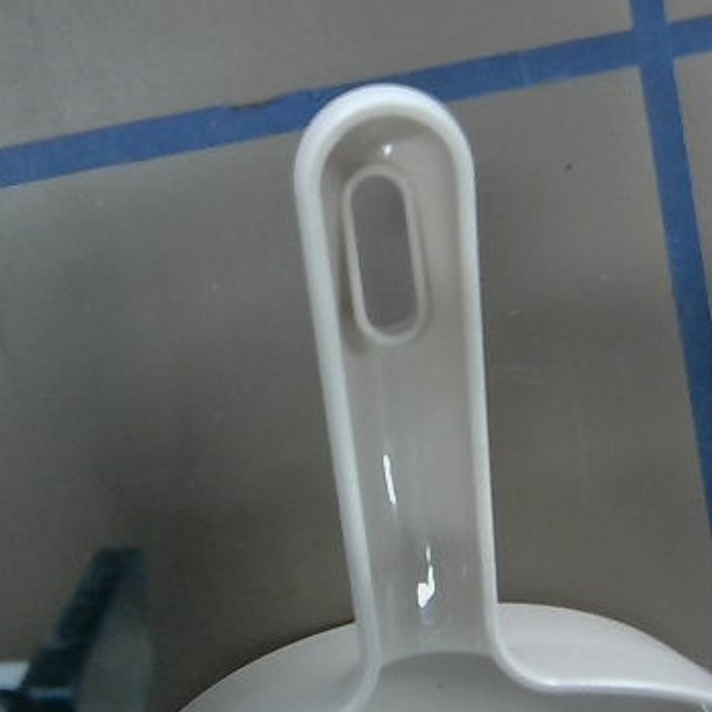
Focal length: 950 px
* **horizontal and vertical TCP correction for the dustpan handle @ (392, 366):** Left: 0.7 cm, then up: 2.3 cm
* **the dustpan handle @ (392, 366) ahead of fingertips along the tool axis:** 3.4 cm
